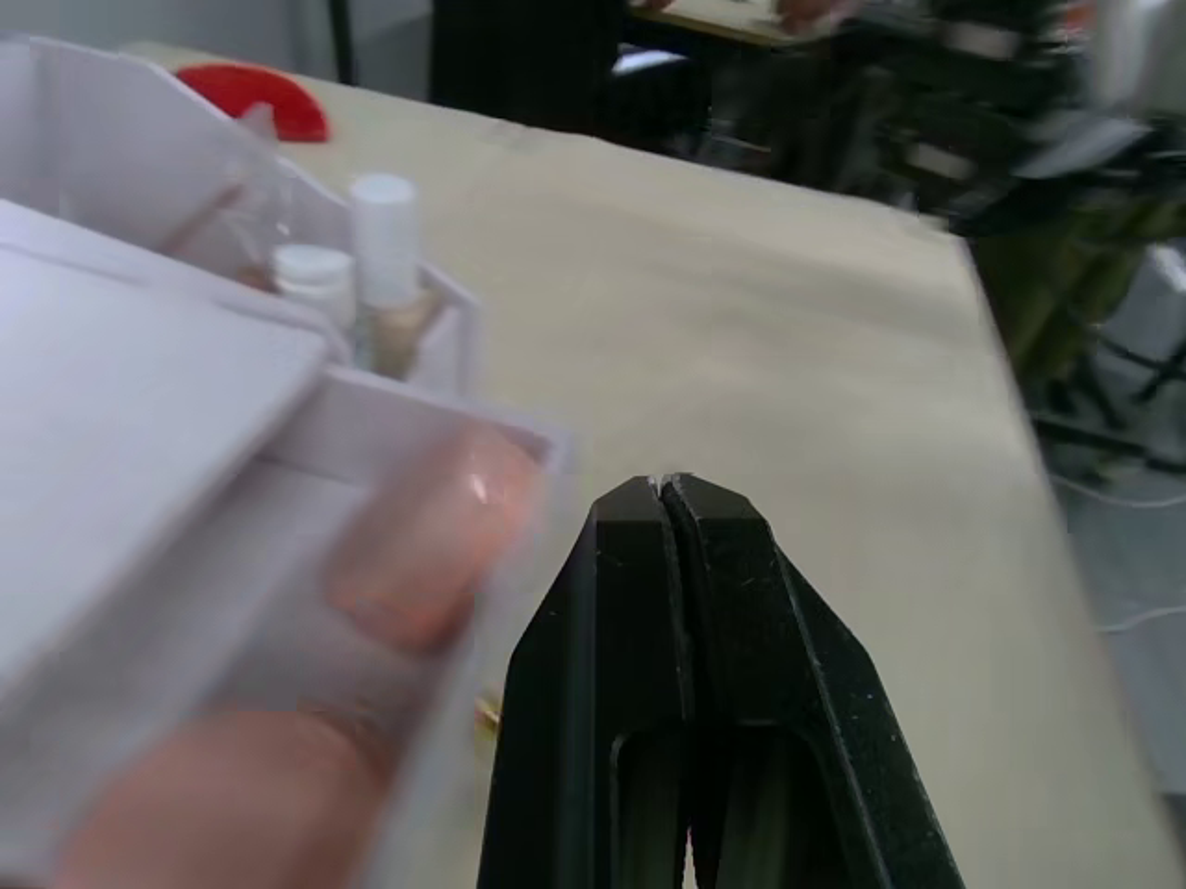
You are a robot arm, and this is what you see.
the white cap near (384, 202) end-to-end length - 2 in
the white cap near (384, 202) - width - 1 in
